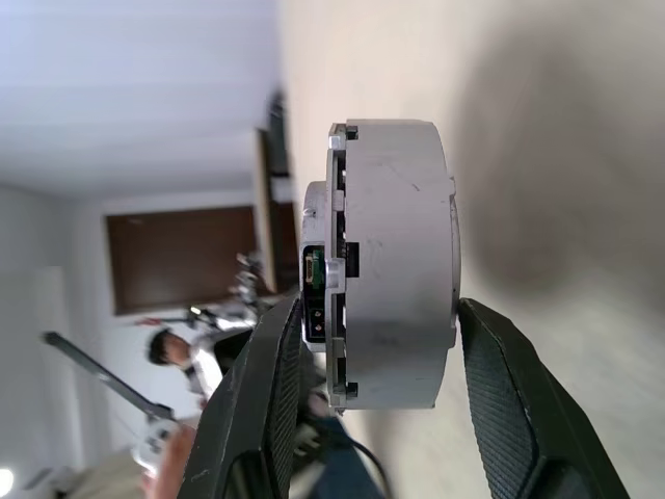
(1) Give the depth of the spot at column 506, row 23 relative to the camera. Answer in m.
Solution: 0.135 m.
(2) Under 0.2 m from the camera, the spot at column 407, row 230?
Solution: Yes.
(3) Can you tell me whether the spot at column 482, row 395 or the spot at column 558, row 192 is closer to the camera?
Solution: The spot at column 482, row 395.
(4) Straight-line distance, the spot at column 355, row 151 to the spot at column 558, row 192 (m)?
Solution: 0.069 m.
(5) Less than 0.04 m between the lens and the spot at column 617, row 16?
Solution: No.
(6) I want to know how far the spot at column 569, row 69 is from the camera. Answer in m.
Solution: 0.114 m.
(7) Quick one: depth of the spot at column 355, row 151 (m)?
Solution: 0.095 m.
